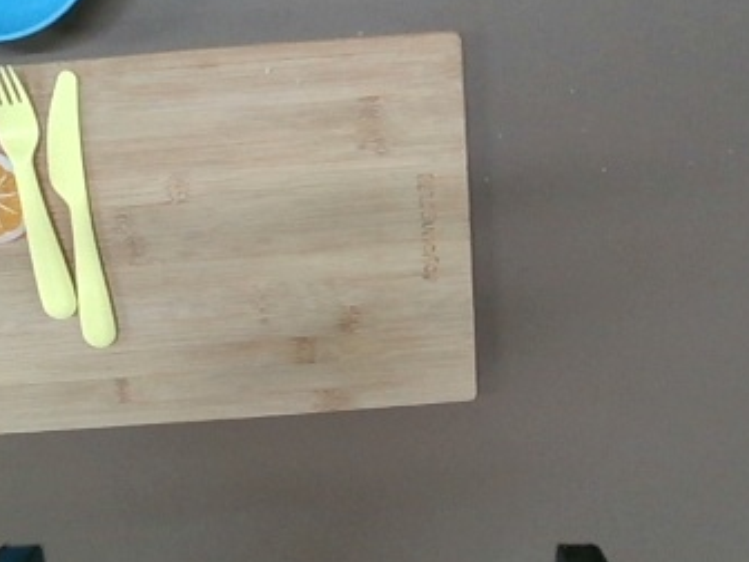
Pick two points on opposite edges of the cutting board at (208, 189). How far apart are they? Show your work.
Physical span ≈ 23.8 cm
Opposite edges: (199, 49), (223, 418)
Apparent span = √((223 − 199)² + (418 − 49)²) = 370 px
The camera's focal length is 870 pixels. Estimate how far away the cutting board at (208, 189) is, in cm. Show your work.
Distance from the camera = focal length × physical span / apparent span = 870 × 23.8 / 370 = 56.0 cm
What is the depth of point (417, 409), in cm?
58.4
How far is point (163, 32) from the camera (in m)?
0.520
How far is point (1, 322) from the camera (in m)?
0.550
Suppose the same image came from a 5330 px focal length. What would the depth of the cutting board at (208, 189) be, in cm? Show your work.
Distance from the camera = focal length × physical span / apparent span = 5330 × 23.8 / 370 = 342.8 cm
